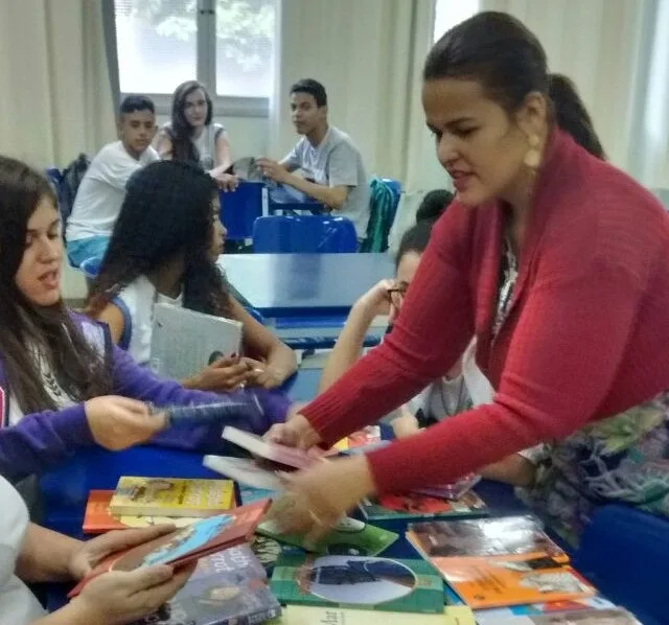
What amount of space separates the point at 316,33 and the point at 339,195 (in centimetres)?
123

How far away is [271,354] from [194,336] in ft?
1.28

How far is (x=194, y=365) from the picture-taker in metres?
1.88

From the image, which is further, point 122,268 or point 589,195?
point 122,268

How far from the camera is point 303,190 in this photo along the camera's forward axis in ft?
15.1

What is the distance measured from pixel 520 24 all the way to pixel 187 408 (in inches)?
28.2

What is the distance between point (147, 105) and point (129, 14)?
2.95 feet

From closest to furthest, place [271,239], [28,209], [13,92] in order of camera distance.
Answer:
1. [28,209]
2. [271,239]
3. [13,92]

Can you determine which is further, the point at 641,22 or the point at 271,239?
the point at 641,22

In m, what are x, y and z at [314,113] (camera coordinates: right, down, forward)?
(-0.11, -1.11, 4.72)

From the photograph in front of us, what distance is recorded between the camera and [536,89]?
3.46 feet

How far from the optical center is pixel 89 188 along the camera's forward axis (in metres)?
4.09

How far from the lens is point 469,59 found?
1.02 meters

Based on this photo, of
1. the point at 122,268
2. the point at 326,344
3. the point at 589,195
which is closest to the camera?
the point at 589,195

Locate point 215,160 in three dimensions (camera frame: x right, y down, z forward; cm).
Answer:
(-72, -93, 513)

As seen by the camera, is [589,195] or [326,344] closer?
[589,195]

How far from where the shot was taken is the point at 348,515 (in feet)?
3.93

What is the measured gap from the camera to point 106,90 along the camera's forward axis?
488 centimetres

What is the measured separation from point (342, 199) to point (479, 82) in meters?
3.59

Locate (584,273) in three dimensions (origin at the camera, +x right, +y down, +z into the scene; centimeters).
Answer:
(29, -5, 98)

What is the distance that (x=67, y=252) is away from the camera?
405cm

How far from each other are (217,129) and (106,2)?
0.94 metres

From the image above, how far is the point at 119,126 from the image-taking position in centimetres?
457
